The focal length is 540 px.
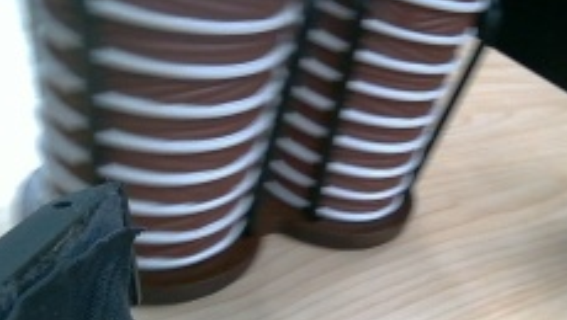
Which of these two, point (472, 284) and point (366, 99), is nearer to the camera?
point (366, 99)

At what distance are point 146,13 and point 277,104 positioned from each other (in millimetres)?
71

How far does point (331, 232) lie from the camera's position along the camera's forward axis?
0.262 m

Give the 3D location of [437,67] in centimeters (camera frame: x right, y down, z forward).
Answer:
(6.8, -4.1, 23.2)

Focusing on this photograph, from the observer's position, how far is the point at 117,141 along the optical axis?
7.10 inches

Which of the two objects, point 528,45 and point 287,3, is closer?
point 287,3

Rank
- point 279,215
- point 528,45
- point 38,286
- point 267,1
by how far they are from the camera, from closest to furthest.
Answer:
point 38,286 < point 267,1 < point 279,215 < point 528,45

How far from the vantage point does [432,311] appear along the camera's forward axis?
0.797 ft

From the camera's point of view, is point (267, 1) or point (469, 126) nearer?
point (267, 1)

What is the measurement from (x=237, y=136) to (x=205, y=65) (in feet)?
0.115

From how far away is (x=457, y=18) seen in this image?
0.221 metres

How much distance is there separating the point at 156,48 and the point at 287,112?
68mm

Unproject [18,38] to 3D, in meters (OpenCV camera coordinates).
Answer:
(-0.178, -0.082, 0.388)

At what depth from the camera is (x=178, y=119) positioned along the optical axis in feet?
0.586

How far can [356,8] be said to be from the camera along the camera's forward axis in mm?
211

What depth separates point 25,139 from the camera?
0.293 meters

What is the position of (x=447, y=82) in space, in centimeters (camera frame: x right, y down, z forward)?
(7.7, -3.6, 24.6)

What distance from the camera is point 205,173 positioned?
19.7 cm

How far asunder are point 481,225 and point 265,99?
7.20 inches

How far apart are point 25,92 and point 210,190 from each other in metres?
0.185

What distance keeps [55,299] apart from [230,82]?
0.117 meters

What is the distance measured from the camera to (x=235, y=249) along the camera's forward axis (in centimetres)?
23.5

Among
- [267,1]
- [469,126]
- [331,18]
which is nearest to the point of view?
[267,1]
